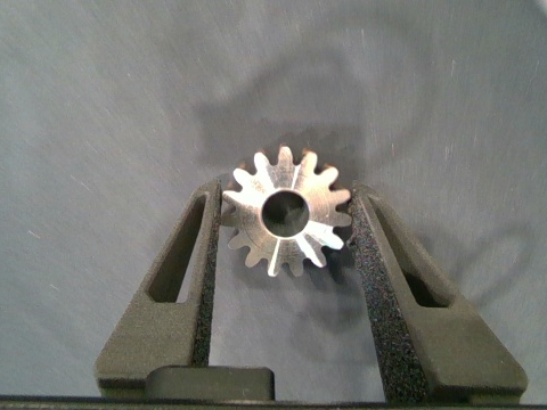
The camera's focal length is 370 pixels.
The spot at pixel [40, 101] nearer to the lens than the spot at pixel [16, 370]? yes
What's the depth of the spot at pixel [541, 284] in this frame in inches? 6.2 inches
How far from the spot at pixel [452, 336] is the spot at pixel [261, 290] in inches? 3.6 inches
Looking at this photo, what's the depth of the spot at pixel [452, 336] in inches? 2.9 inches
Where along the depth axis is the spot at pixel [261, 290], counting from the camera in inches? 6.0 inches
